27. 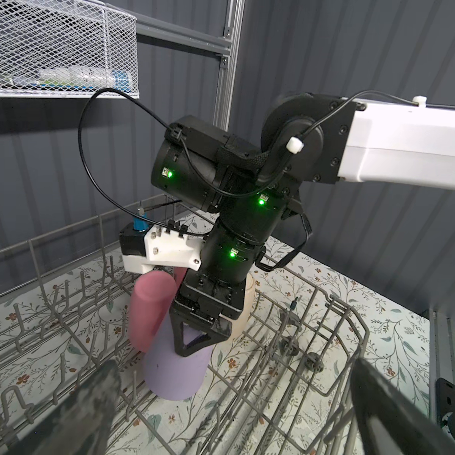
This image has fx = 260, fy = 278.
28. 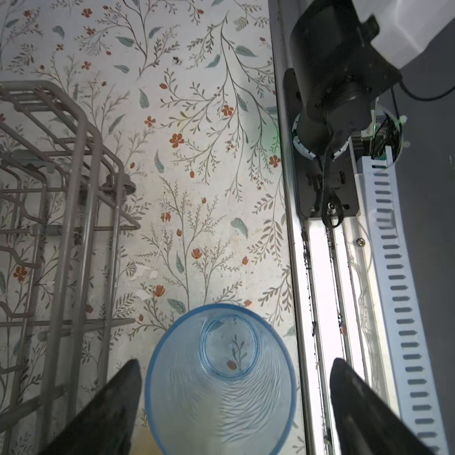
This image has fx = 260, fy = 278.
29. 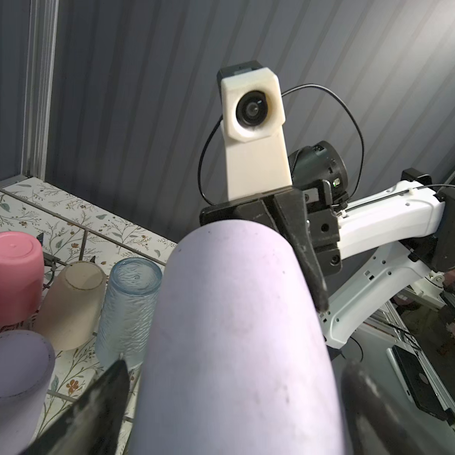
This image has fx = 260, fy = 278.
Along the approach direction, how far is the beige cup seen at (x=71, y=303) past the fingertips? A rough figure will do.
0.19 metres more.
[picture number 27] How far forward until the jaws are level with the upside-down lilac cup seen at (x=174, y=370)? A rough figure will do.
The upside-down lilac cup seen at (x=174, y=370): 0.14 metres.
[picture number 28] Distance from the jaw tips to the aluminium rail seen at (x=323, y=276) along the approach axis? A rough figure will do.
Estimated 0.17 metres.
